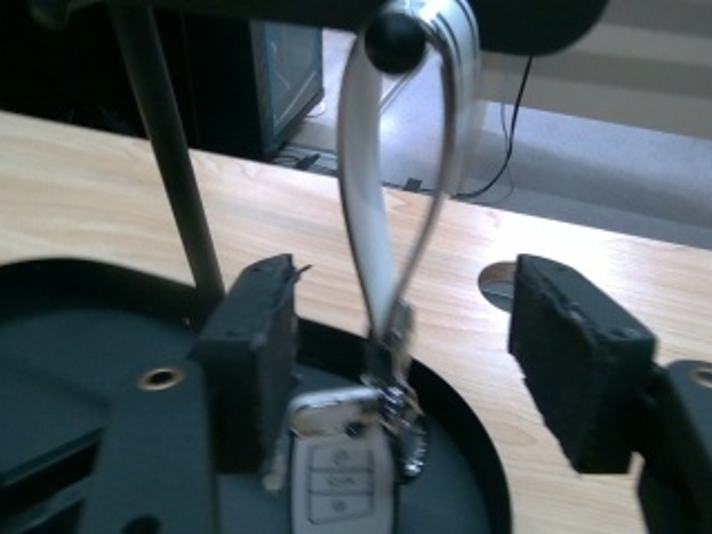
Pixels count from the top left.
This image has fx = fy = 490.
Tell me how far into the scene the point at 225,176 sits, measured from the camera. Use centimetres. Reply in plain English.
Judging by eye, the point at 225,176 is 39.1 centimetres from the camera.
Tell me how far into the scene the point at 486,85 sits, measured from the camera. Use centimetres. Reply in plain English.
Judging by eye, the point at 486,85 is 134.2 centimetres from the camera.
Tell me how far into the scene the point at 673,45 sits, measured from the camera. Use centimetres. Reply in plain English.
Judging by eye, the point at 673,45 is 114.0 centimetres from the camera.
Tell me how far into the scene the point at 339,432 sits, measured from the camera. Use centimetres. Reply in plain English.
Judging by eye, the point at 339,432 is 15.3 centimetres from the camera.
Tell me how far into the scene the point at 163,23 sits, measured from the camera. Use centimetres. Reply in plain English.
Judging by eye, the point at 163,23 is 118.9 centimetres from the camera.
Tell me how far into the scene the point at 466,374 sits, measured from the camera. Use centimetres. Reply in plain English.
Judging by eye, the point at 466,374 is 24.9 centimetres from the camera.
